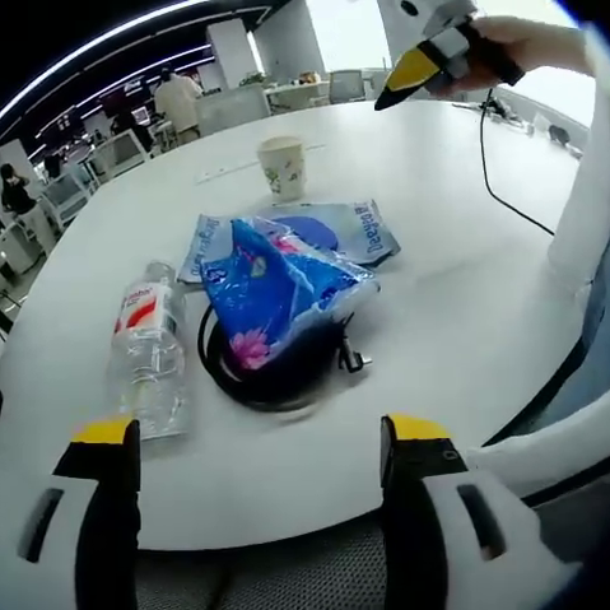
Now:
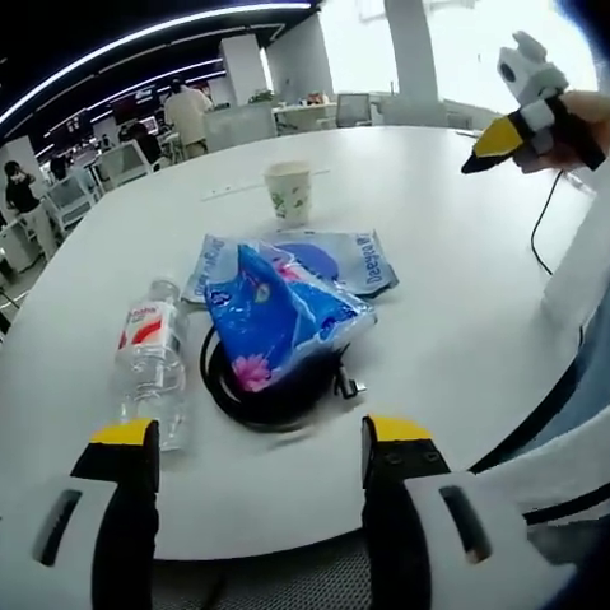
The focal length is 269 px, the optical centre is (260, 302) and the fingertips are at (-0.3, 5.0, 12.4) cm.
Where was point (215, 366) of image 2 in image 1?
[214, 345]
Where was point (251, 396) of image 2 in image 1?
[251, 374]
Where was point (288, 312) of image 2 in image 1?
[285, 284]
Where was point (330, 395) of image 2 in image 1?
[334, 369]
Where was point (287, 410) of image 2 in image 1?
[289, 387]
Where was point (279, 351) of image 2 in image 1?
[277, 324]
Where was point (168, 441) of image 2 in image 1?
[168, 426]
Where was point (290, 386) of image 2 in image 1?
[291, 361]
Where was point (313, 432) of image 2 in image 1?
[318, 410]
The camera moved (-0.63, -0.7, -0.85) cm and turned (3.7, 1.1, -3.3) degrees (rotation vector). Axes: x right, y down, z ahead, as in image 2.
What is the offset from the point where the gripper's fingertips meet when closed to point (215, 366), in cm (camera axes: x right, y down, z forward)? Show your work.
Match in image 1: (214, 345)
Lens distortion: small
With the camera's turn undone = (214, 345) rotated by (-3.7, -1.1, 3.3) degrees = (205, 360)
Shift in x = 205 − 215 = -10 px
Pixels from centre = 205 − 260 = -55 px
Depth = (focal length × move right − pixels from centre × move ahead) ÷ shift = (269 × (-0.63) − (-55) × (-0.85)) ÷ (-10) = (-169.47 − 46.75) ÷ (-10) = -216.22 ÷ (-10) = 21.6 cm
Right of the camera ≈ -3.7 cm
Down from the camera ≈ 5.3 cm
From the fingertips = (right, down, depth) − fingertips = (-3.7, 5.3, 21.6) − (-0.3, 5.0, 12.4) = (-3.4, 0.3, 9.2) cm
Between the fingers? no
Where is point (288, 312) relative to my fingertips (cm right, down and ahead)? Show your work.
Match in image 1: (285, 284)
Lens distortion: small
With the camera's turn undone = (285, 284) rotated by (-3.7, -1.1, 3.3) degrees = (280, 303)
Shift in y = 303 − 312 = -9 px, too small to triangulate
Depth by eye ≈ 19.2 cm
Right of the camera = (x − centre x) × depth ÷ focal length = (288 − 260) × 19.2 ÷ 269 = 2.0 cm
Down from the camera = (y − centre y) × depth ÷ focal length = (312 − 302) × 19.2 ÷ 269 = 0.7 cm
From the fingertips = (right, down, depth) − fingertips = (2.0, 0.7, 19.2) − (-0.3, 5.0, 12.4) = (2.3, -4.3, 6.8) cm
Between the fingers? no
